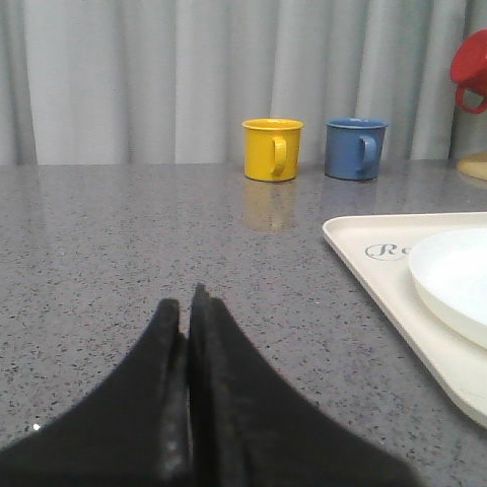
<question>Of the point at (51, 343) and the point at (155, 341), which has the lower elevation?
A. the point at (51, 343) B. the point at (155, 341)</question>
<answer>A</answer>
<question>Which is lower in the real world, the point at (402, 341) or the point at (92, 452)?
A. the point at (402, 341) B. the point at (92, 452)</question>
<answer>A</answer>
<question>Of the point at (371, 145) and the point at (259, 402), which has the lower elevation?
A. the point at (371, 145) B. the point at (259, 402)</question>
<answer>A</answer>
